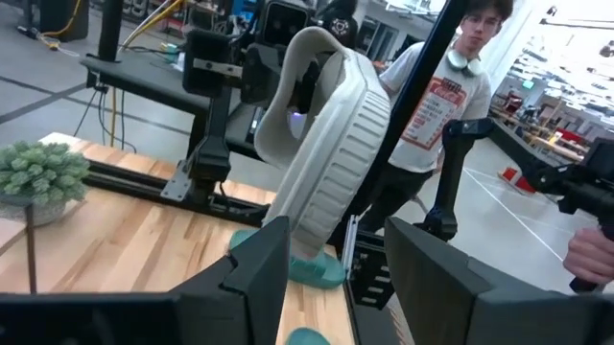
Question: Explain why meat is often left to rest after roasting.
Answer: So its juices redistribute.

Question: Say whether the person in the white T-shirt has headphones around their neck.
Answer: Yes, they do.

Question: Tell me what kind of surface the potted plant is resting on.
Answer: It is resting on a light wooden tabletop.

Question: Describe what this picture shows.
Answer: A robot gripper's dark fingers are in front of a white clog-style shoe held up at an angle over a wooden table, with a potted plant to the left and a person in a white T-shirt standing behind robotic equipment.

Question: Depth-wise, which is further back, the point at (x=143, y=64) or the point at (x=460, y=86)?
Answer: point at (x=460, y=86)

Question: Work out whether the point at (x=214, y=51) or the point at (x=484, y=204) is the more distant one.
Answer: point at (x=484, y=204)

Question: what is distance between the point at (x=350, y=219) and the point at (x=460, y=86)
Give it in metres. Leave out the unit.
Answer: 0.850

